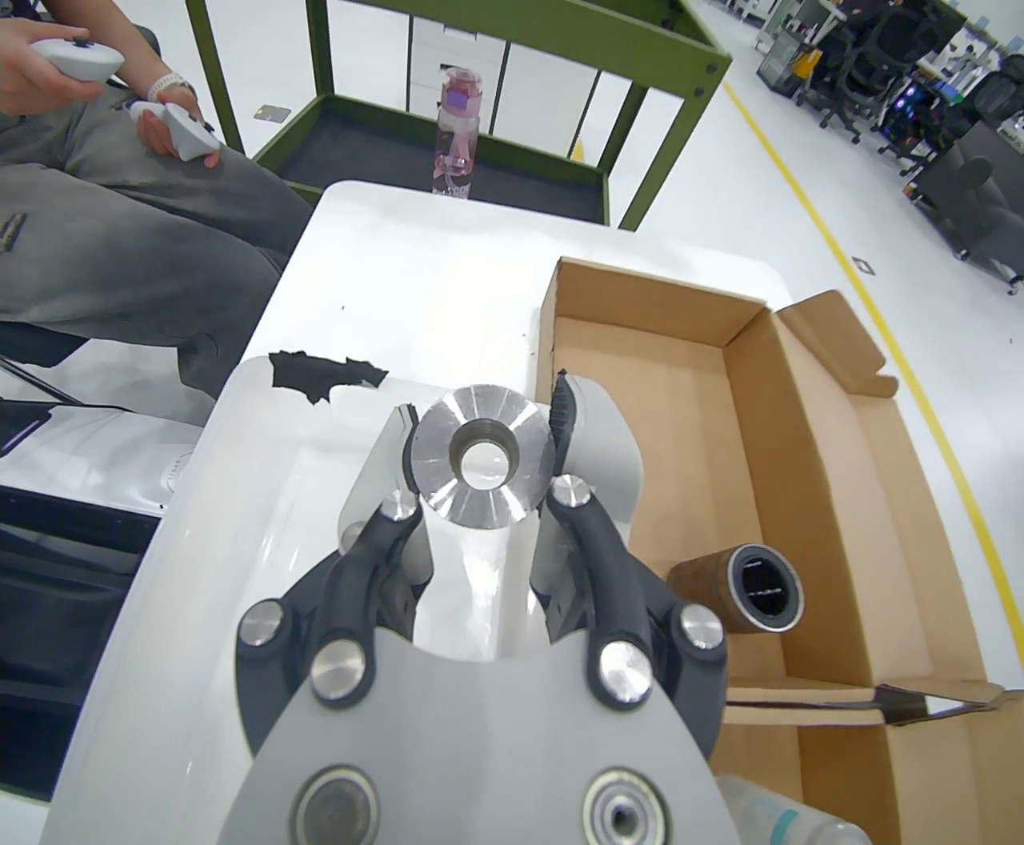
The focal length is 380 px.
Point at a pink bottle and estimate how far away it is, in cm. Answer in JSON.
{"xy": [457, 133], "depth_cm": 65.8}
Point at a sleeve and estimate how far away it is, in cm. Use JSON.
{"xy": [741, 589], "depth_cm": 22.2}
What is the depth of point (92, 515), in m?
0.460
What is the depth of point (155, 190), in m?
0.474
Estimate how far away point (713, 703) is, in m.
0.060
